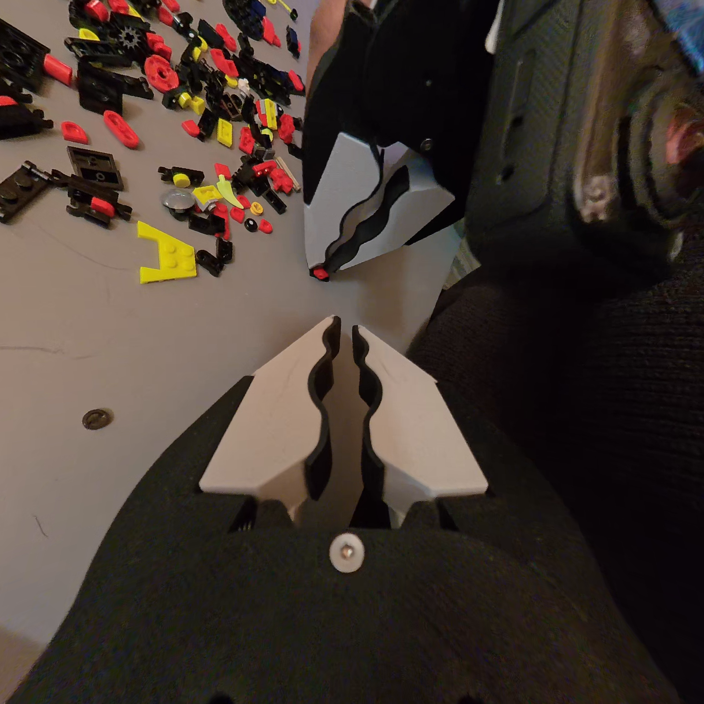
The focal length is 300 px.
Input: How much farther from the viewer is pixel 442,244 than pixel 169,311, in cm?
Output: by 25.2 centimeters
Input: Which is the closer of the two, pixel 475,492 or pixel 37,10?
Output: That would be pixel 475,492.
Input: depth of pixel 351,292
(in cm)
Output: Maybe 24.2 centimeters.
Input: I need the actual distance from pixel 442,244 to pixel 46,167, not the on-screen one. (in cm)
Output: Around 37.5 centimeters.
